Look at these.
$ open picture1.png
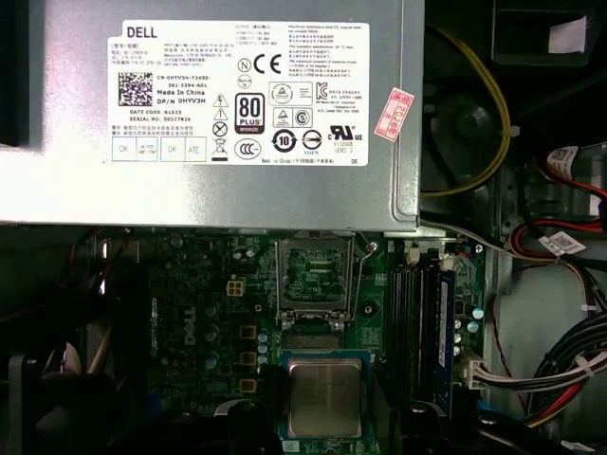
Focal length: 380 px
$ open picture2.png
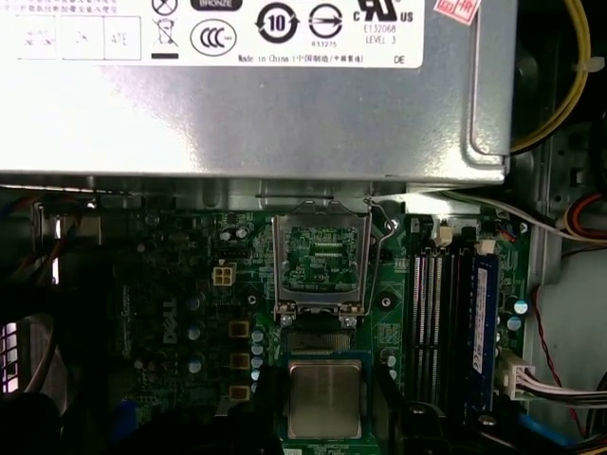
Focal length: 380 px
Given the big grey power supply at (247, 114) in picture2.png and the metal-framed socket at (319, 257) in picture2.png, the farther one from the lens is the metal-framed socket.
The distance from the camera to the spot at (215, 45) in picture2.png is 63 millimetres.
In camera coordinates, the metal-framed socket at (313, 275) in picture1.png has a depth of 255 millimetres.
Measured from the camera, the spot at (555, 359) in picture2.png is 224 millimetres away.
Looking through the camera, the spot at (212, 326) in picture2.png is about 211 millimetres away.
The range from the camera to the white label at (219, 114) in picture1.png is 111 millimetres.
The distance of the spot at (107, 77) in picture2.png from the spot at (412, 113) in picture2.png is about 53 millimetres.
